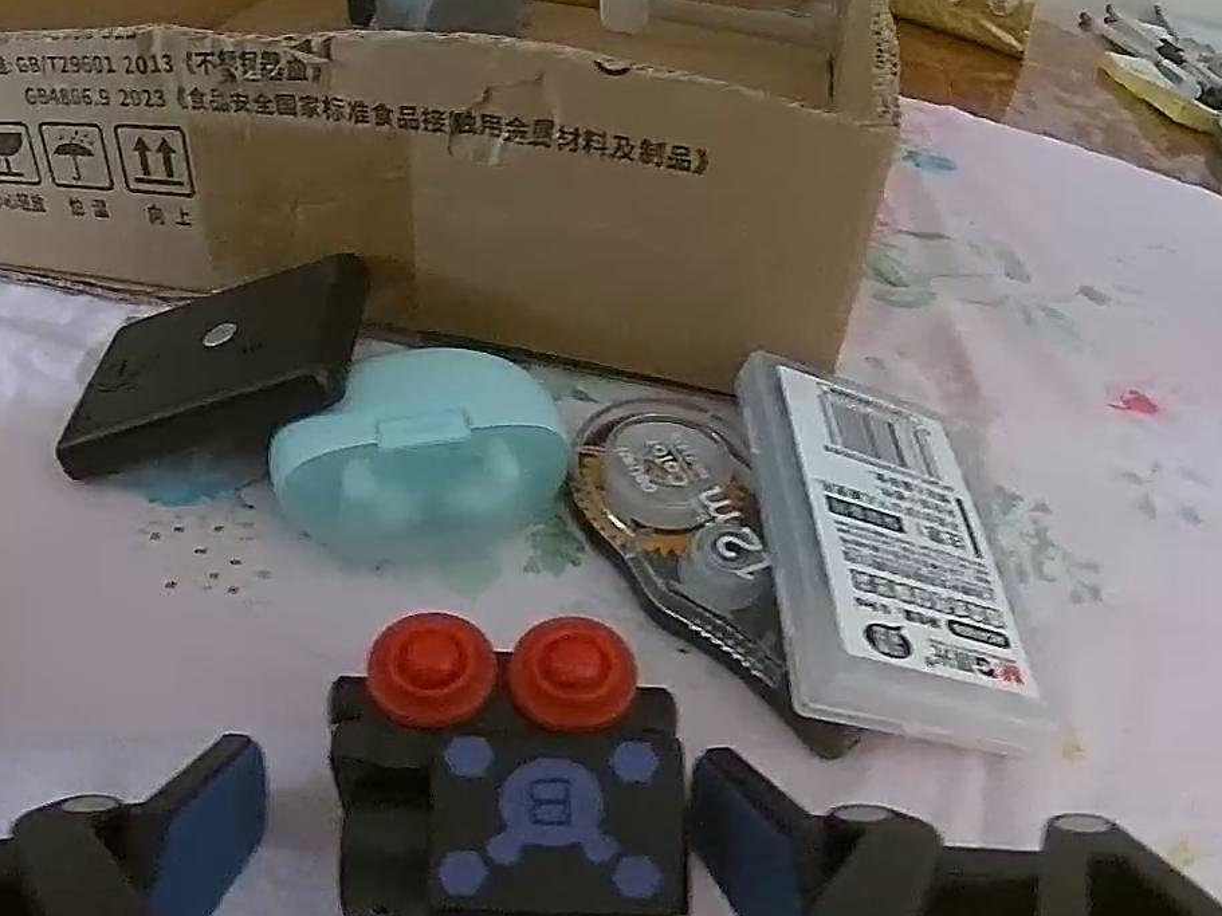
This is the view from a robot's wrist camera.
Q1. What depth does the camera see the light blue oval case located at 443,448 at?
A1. Roughly 7.3 inches from the viewpoint.

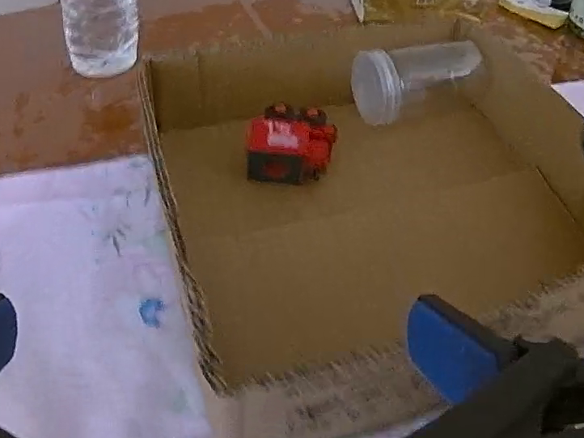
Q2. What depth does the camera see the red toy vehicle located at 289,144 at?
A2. Roughly 14.0 inches from the viewpoint.

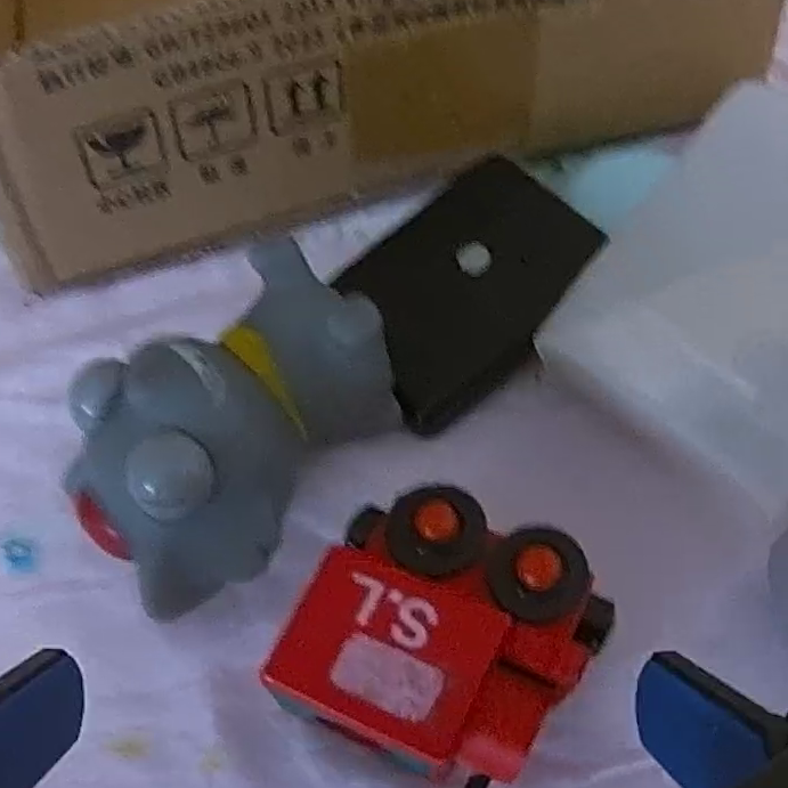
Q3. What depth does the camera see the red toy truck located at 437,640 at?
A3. Roughly 5.6 inches from the viewpoint.

